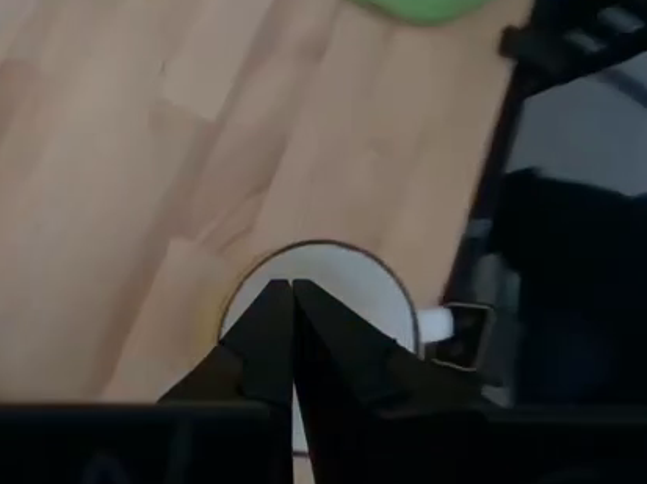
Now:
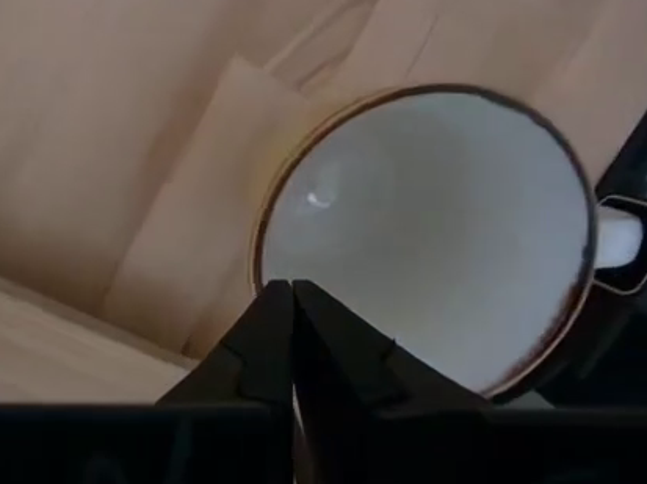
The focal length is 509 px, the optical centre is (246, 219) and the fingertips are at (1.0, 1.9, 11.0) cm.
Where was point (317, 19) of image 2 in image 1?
[228, 206]
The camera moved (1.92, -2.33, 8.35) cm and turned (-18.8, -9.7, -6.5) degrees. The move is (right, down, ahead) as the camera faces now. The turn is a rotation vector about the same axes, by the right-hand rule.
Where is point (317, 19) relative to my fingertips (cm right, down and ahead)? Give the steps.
Match in image 1: (228, 206)
Lens distortion: small, but the shift is too small to rely on once the turn is undone
Depth by eye ≈ 23.7 cm
Right of the camera = (x - centre x) * depth / focal length = (317 - 246) * 23.7 / 509 = 3.3 cm
Down from the camera = (y - centre y) * depth / focal length = (19 - 219) * 23.7 / 509 = -9.3 cm
Offset = (right, down, depth) - fingertips = (3.3, -9.3, 23.7) - (1.0, 1.9, 11.0) = (2.3, -11.2, 12.7) cm
If I closed now, would that point be between the fingertips? no
